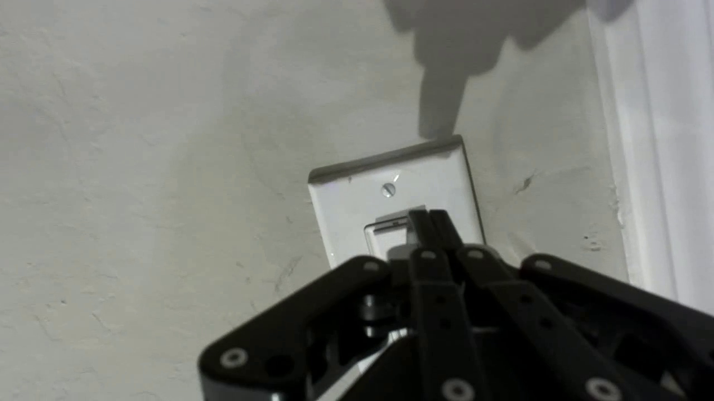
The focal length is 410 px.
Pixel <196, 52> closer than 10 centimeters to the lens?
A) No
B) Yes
A
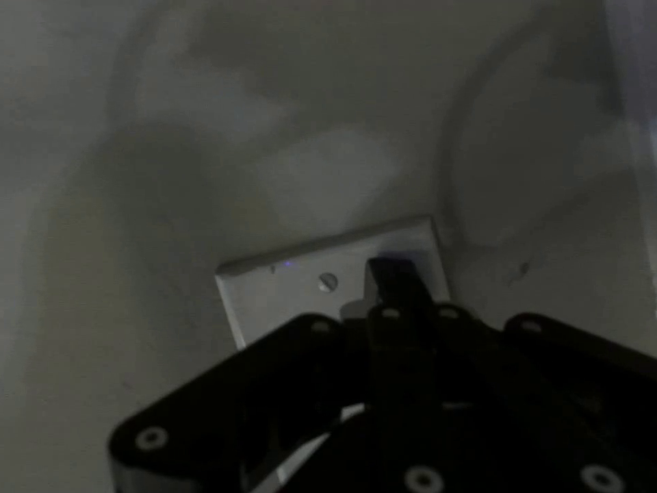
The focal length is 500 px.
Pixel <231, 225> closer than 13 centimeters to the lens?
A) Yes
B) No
B
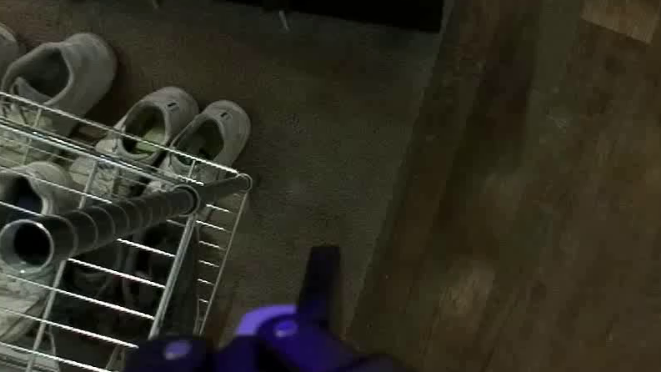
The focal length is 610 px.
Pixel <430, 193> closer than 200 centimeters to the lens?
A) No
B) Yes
B
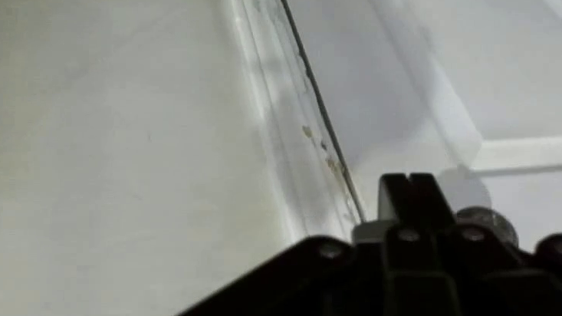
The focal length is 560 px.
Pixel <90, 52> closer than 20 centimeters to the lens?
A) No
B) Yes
A
